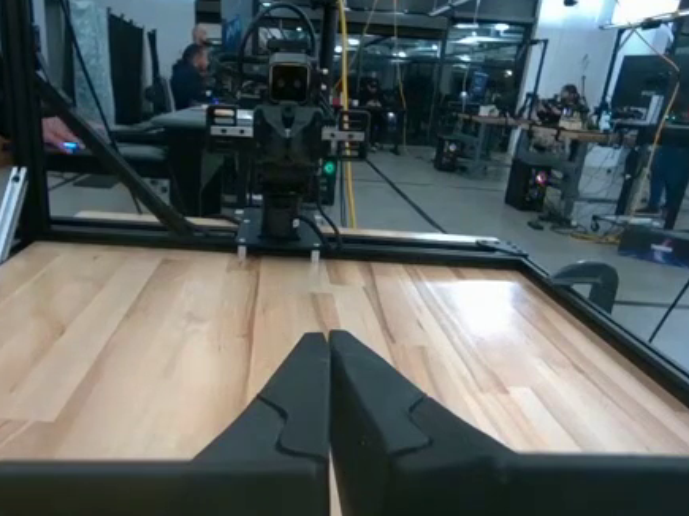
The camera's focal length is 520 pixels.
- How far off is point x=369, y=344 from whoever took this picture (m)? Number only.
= 0.530
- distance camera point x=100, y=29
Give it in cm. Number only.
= 498.7
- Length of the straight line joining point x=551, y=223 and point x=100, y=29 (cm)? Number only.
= 484.7
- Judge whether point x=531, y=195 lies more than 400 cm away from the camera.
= yes
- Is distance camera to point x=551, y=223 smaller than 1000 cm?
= yes
